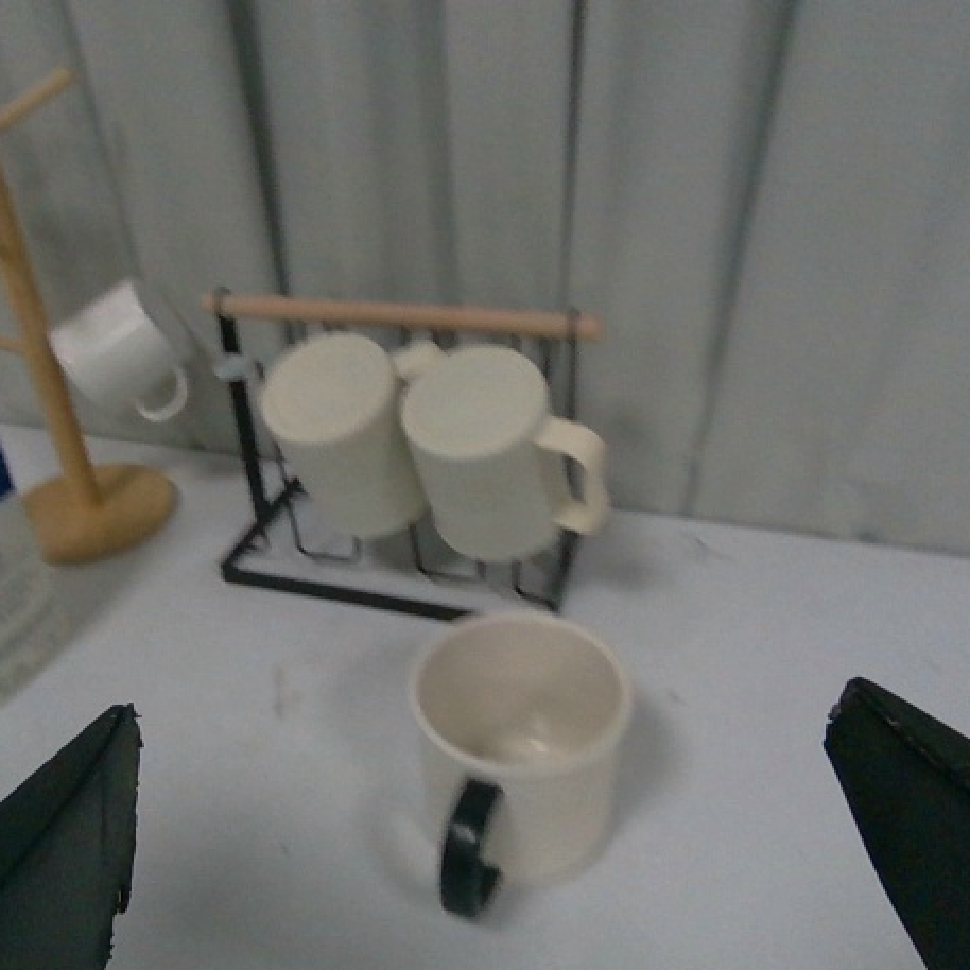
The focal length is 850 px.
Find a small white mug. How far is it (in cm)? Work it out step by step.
Location: (115, 355)
Edge pixels: (82, 391), (166, 337)
Span in the image = sqrt((166 - 82)^2 + (391 - 337)^2) = 100 px
True span: about 6.5 cm
Distance from the camera = focal length * true span / span in the image = 850 * 6.5 / 100 = 55.2 cm
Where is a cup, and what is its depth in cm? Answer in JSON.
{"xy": [521, 699], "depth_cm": 43.2}
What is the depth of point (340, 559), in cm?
57.9
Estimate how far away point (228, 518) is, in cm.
64.3
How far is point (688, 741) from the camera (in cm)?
43.6
